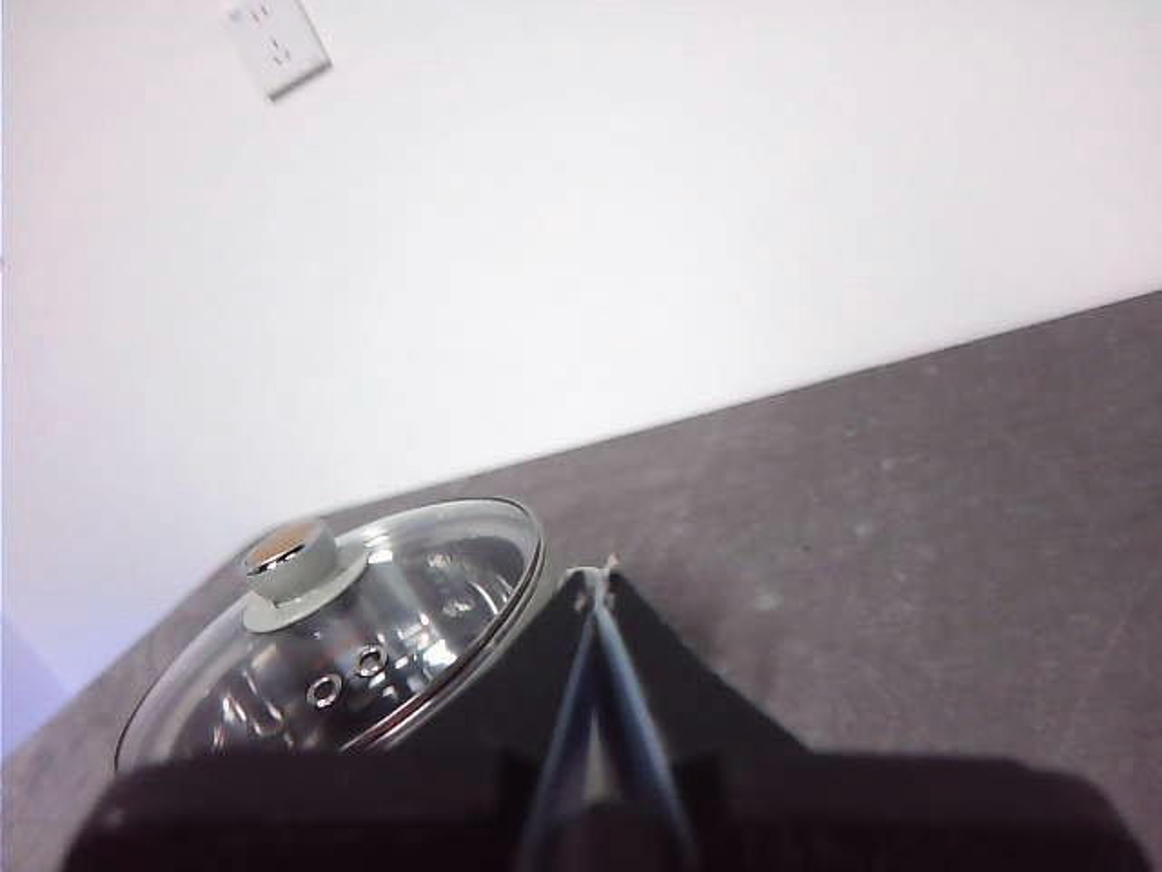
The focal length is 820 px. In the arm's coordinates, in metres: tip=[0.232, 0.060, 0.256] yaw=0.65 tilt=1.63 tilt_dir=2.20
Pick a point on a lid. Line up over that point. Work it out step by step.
Lid: at (349, 631)
Spot straight below the gripper: below the picture
Offset right in the picture ≈ -0.173 m
Offset up in the picture ≈ 0.250 m
Picture right, in the arm's axes = (cos(yaw), sin(yaw)) = (cos(0.65), sin(0.65)) = (0.796, 0.605)
Picture up, in the arm's axes = (-sin(yaw), cos(yaw)) = (-0.605, 0.796)
Move = offset right * picture right + offset up * picture up = -0.173 * (0.796, 0.605) + 0.250 * (-0.605, 0.796) = (-0.289, 0.094) m
New position = tip + move = (0.232, 0.060) + (-0.289, 0.094) = (-0.057, 0.154) m
Distance to move = sqrt((-0.289)^2 + 0.094^2) = 0.304 m
Lined up to begin with (within 0.02 m)? 0.304 >= 0.02, so no
